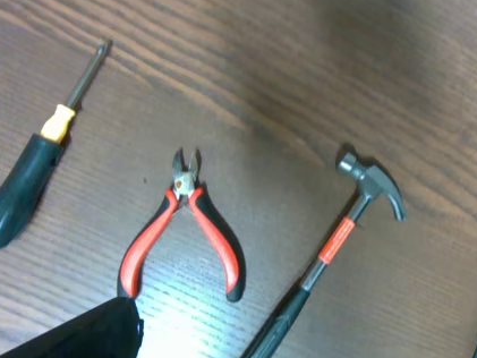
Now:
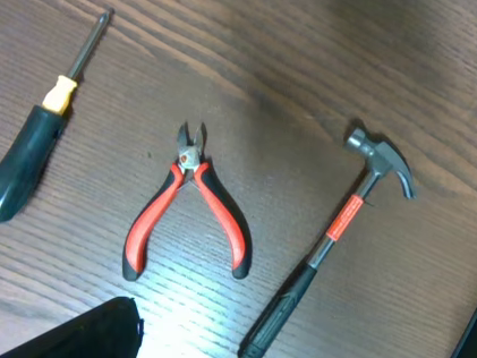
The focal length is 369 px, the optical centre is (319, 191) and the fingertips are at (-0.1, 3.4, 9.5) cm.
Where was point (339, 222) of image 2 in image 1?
[331, 244]
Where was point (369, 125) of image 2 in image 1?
[360, 149]
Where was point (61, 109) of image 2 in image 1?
[59, 137]
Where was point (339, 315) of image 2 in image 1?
[331, 337]
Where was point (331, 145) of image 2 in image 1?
[323, 169]
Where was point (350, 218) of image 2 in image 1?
[342, 240]
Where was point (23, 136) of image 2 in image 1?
[21, 164]
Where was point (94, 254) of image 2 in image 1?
[89, 279]
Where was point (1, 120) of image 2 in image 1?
[0, 148]
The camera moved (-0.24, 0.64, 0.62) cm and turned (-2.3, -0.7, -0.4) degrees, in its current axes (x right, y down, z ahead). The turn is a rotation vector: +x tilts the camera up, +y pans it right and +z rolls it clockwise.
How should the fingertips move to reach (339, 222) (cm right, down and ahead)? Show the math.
Match in image 1: (331, 244)
Lens distortion: small
Corrected for the turn = (331, 244) rotated by (2.3, 0.7, 0.4) degrees = (335, 229)
Disparity in y = 229 - 222 = 7 px, too small to triangulate
Estimated depth ≈ 26.4 cm
Right of the camera = (x - centre x) · depth / focal length = (339 - 319) · 26.4 / 369 = 1.4 cm
Down from the camera = (y - centre y) · depth / focal length = (222 - 191) · 26.4 / 369 = 2.2 cm
From the fingertips = (right, down, depth) - fingertips = (1.4, 2.2, 26.4) - (-0.1, 3.4, 9.5) = (1.5, -1.2, 16.9) cm
Would closing now pinch that exact spot? no
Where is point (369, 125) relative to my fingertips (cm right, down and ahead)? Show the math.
Match in image 1: (360, 149)
Lens distortion: small
Corrected for the turn = (360, 149) rotated by (2.3, 0.7, 0.4) degrees = (365, 134)
Disparity in y = 134 - 125 = 9 px, too small to triangulate
Estimated depth ≈ 27.5 cm
Right of the camera = (x - centre x) · depth / focal length = (369 - 319) · 27.5 / 369 = 3.7 cm
Down from the camera = (y - centre y) · depth / focal length = (125 - 191) · 27.5 / 369 = -4.9 cm
From the fingertips = (right, down, depth) - fingertips = (3.7, -4.9, 27.5) - (-0.1, 3.4, 9.5) = (3.8, -8.3, 18.0) cm
Would closing now pinch that exact spot? no
